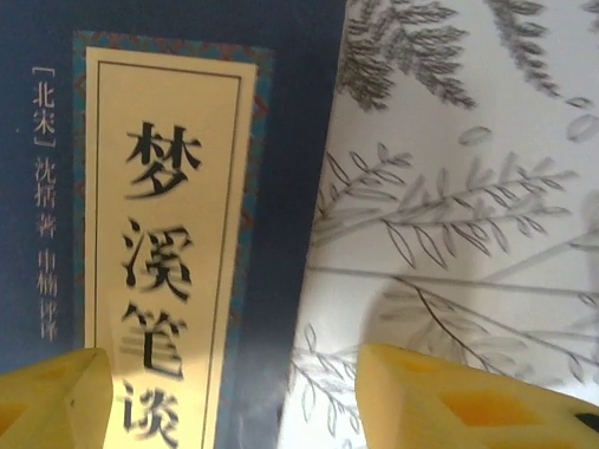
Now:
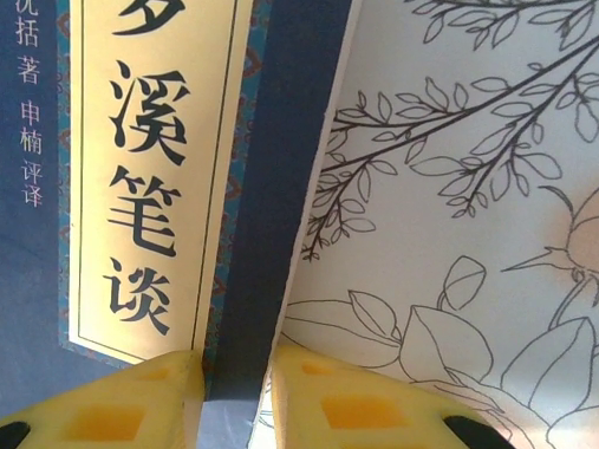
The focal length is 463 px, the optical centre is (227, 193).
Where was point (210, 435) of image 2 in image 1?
out of view
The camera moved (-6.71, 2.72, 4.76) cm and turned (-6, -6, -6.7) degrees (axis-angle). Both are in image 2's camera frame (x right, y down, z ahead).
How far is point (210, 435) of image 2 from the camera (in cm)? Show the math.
Match in image 1: out of view, so can't triangulate
Estimated depth ≈ 10.1 cm
